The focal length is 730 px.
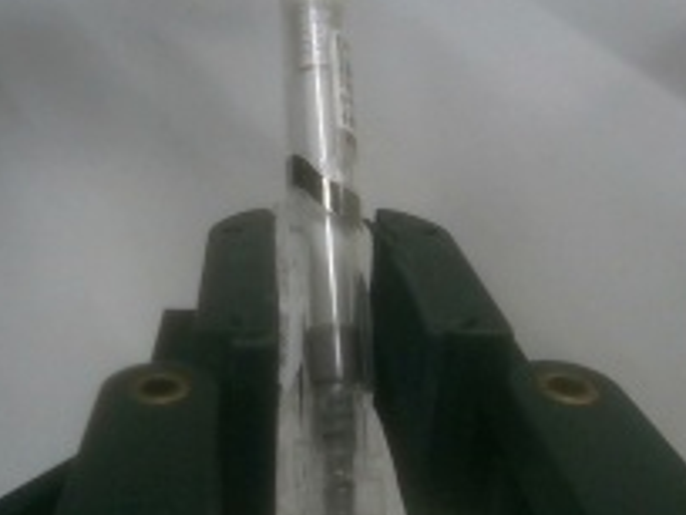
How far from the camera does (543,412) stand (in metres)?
0.07

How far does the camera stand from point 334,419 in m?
0.08

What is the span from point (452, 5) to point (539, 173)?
70 millimetres

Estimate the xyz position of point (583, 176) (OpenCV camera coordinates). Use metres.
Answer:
(0.061, -0.021, 0.197)

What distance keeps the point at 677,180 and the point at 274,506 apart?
0.519 feet

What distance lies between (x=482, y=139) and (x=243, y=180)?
0.07 meters

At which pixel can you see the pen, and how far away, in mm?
[321,69], 97 mm

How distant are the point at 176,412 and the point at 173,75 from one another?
0.17 m

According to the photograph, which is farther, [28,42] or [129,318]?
[28,42]

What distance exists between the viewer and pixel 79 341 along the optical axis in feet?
0.54

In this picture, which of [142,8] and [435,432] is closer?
[435,432]

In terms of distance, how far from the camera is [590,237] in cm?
18.6

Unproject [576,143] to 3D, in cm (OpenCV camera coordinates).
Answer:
(6.2, -3.1, 20.3)

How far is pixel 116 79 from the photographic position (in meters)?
0.21

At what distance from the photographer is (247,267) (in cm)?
8.5

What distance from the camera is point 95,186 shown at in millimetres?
190

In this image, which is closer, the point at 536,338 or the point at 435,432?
the point at 435,432

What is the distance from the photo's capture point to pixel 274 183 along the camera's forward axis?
0.19 m
